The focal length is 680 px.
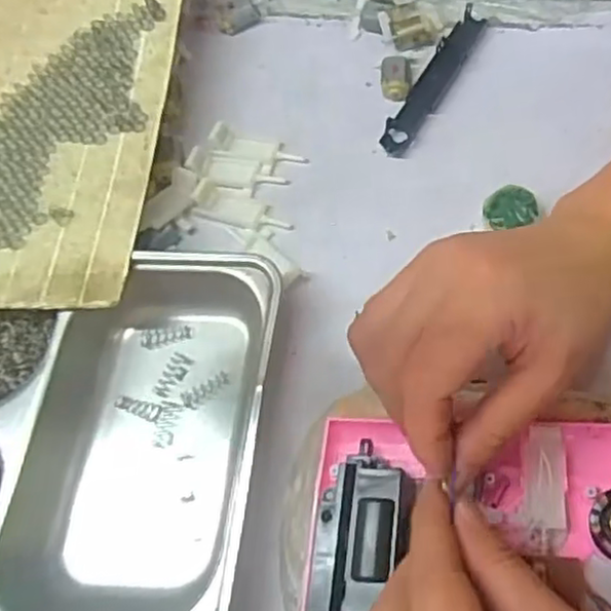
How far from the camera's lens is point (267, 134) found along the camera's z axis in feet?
1.44

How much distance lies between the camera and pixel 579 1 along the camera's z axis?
422mm

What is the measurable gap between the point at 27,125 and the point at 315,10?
19.9 cm

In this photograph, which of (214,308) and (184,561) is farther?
(214,308)

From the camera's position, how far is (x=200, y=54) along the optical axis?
0.47m

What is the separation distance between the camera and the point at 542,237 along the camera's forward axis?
26.6 centimetres

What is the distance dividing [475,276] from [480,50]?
254mm

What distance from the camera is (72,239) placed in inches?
15.55

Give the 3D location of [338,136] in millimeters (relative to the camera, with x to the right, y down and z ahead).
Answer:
(22, -110, 432)

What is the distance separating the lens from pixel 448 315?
0.799 ft

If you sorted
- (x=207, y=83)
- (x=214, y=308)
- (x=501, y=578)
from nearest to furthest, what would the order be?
(x=501, y=578)
(x=214, y=308)
(x=207, y=83)

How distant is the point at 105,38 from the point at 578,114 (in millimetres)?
301

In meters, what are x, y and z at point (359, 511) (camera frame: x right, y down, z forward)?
(0.025, 0.077, 0.291)

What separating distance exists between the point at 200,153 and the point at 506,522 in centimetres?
27.0

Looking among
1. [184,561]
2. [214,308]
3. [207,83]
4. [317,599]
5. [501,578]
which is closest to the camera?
[501,578]

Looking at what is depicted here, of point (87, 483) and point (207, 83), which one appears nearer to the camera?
point (87, 483)

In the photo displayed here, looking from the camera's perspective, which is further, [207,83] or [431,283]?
[207,83]

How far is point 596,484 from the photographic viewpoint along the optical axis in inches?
12.07

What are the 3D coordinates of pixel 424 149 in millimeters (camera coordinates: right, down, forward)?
(76, -99, 415)

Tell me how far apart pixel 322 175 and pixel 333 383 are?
5.01 inches

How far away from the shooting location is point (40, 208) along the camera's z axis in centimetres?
40.4

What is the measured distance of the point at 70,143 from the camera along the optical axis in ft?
1.36

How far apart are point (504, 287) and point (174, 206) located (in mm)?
241
